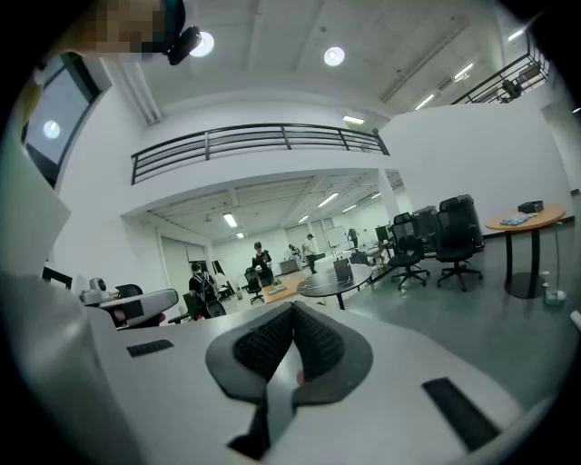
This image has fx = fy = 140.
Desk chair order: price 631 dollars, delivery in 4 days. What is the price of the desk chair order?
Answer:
The desk chair order is priced at 631 dollars.
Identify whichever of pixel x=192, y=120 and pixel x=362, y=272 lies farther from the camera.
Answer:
pixel x=192, y=120
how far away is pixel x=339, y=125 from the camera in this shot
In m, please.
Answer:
3.38
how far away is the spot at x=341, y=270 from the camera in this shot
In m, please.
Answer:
1.38
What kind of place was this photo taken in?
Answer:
It is a large, open office-like room with white walls, desks, chairs and an upper level with a railing.
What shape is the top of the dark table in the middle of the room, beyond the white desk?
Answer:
Rounded, like an oval
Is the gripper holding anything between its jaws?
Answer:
No, there doesn't appear to be anything held between the jaws.
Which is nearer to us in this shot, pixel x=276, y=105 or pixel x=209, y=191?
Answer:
pixel x=209, y=191
